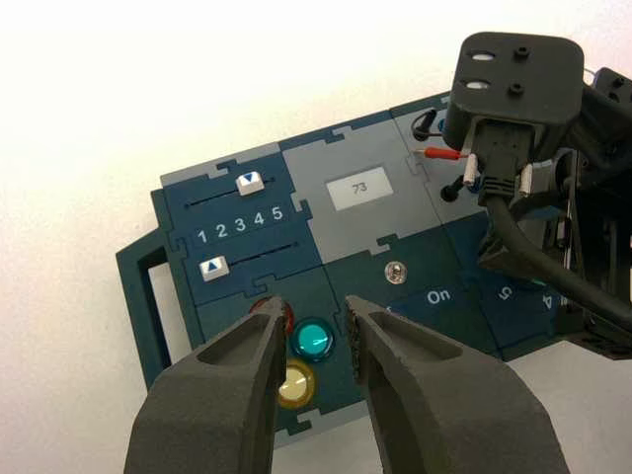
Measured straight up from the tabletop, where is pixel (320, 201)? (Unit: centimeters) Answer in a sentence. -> It's 8.6 centimeters up.
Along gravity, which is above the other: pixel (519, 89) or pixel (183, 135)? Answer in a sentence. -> It's pixel (519, 89).
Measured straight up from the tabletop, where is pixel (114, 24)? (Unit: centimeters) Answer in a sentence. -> Its height is 0.0 centimeters.
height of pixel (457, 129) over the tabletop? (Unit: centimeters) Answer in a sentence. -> It's 25.4 centimeters up.
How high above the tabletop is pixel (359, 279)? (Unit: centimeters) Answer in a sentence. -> Its height is 8.7 centimeters.
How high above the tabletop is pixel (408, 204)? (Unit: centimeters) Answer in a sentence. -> Its height is 8.7 centimeters.
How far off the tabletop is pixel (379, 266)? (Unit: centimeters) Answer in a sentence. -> Its height is 8.7 centimeters.
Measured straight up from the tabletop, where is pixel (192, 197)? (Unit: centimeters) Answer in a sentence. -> Its height is 8.6 centimeters.
